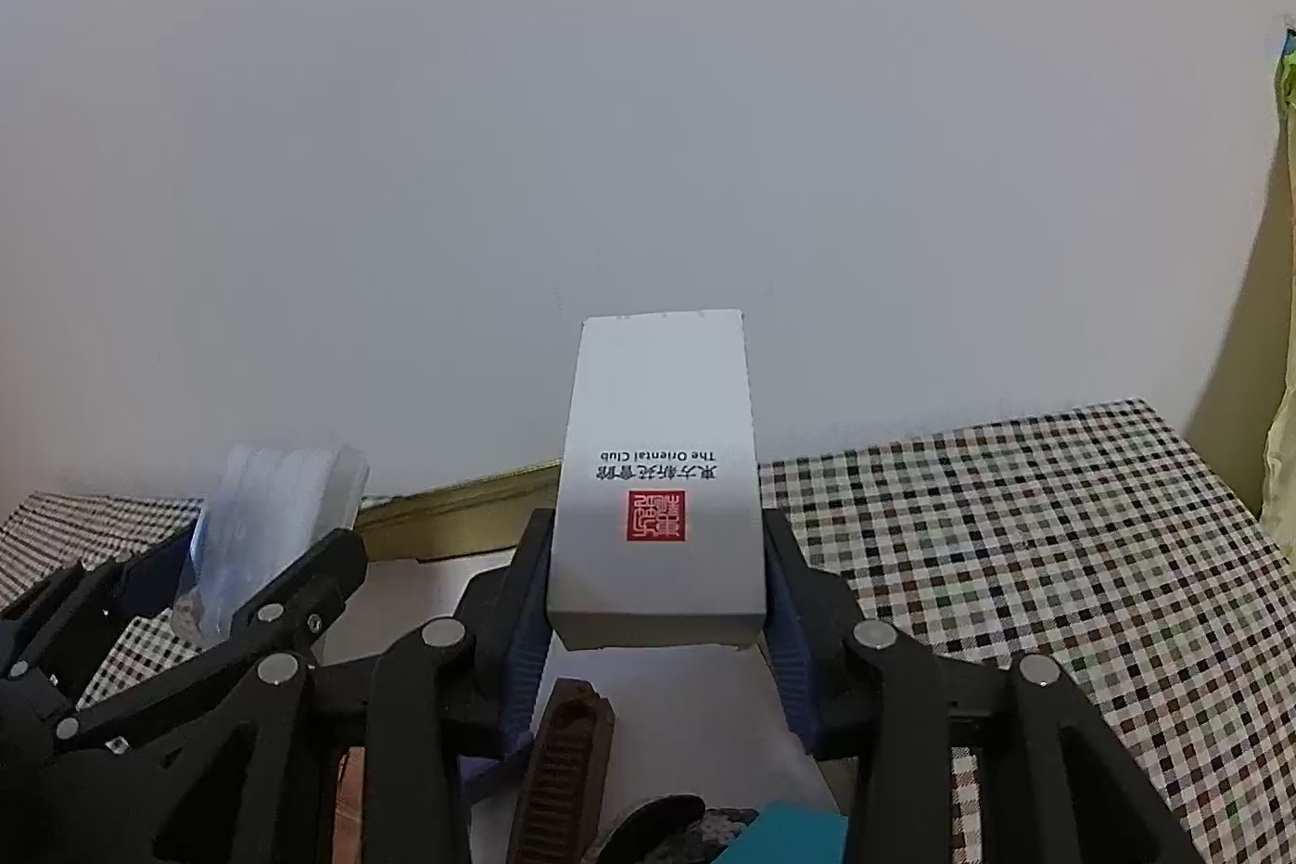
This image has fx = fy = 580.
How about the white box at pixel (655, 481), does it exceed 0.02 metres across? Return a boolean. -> True
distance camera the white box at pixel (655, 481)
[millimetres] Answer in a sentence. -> In camera coordinates, the white box at pixel (655, 481) has a depth of 114 millimetres.
